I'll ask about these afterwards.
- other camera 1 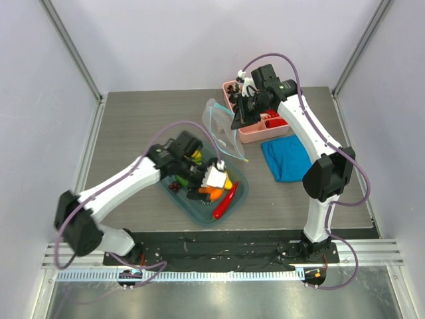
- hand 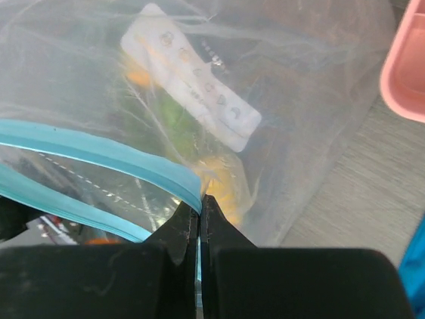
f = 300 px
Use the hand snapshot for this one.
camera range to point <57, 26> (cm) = 37.2
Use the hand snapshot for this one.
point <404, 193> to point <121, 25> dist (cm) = 36.7
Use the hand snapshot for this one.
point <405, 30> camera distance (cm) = 19.5
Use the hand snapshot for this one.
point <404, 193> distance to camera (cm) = 29.6
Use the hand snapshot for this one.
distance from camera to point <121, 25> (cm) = 35.9
